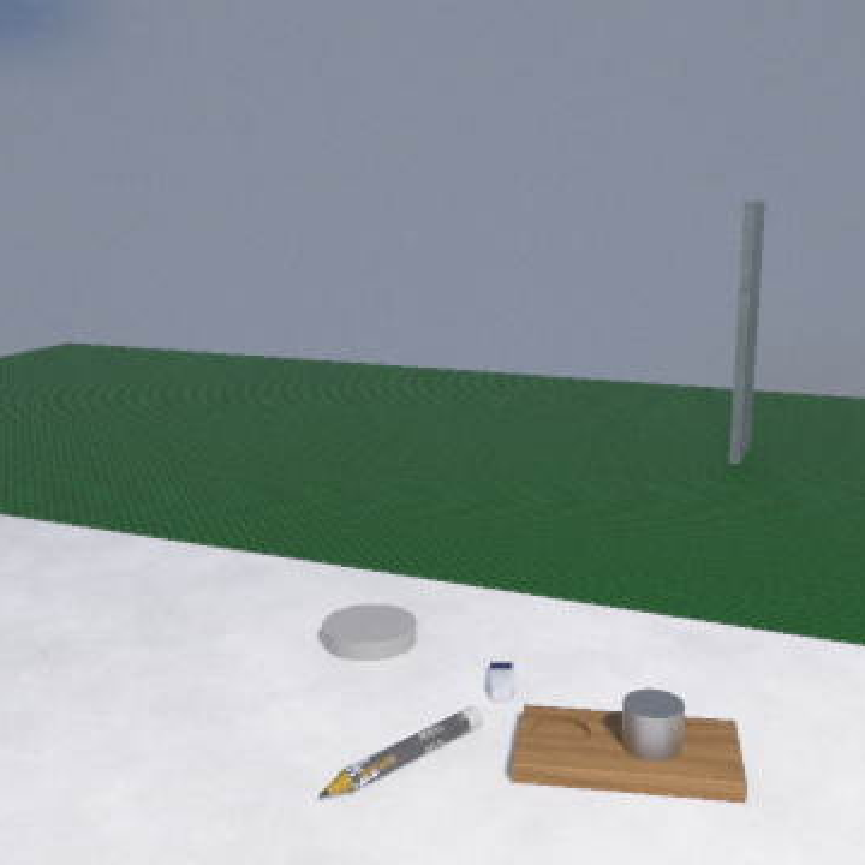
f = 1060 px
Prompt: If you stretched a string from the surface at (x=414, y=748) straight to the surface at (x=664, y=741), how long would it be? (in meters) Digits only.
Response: 0.11

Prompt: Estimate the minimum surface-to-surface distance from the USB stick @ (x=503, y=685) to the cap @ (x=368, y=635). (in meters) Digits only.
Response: 0.05

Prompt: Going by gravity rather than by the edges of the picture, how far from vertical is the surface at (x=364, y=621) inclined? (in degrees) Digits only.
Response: 90

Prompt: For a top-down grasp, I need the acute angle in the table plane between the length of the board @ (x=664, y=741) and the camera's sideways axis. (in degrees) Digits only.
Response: 11

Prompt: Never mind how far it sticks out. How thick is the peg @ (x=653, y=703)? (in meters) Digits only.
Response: 0.03

